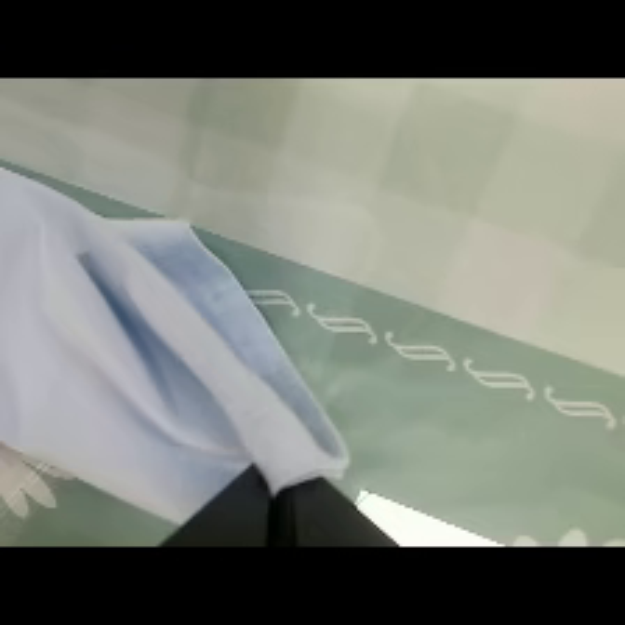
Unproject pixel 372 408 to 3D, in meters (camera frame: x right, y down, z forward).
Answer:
(0.045, 0.027, 0.284)

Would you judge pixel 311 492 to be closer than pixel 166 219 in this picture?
Yes

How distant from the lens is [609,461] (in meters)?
0.275

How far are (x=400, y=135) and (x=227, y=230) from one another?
77 millimetres

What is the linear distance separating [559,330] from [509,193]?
0.195 ft

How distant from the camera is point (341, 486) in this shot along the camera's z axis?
30.3cm

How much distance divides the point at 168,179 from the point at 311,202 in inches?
2.30

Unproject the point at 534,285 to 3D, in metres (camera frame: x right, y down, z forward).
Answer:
(0.103, -0.024, 0.250)

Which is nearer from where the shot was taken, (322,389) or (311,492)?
(311,492)

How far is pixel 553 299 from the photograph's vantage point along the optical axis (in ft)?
0.823

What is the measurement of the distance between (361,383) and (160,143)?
130mm

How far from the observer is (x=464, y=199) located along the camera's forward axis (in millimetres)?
242

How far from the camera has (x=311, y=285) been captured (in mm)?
266

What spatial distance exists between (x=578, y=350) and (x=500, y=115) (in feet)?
0.321

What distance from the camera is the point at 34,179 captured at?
0.267 m

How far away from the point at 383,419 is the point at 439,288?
6.5 cm

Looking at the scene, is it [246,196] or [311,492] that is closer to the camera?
[311,492]

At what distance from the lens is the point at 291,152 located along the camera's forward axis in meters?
0.246

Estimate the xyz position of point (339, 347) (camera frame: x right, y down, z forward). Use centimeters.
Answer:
(2.9, 0.0, 27.5)

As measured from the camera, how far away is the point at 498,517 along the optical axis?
0.969 ft

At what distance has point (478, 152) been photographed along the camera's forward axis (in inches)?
9.24
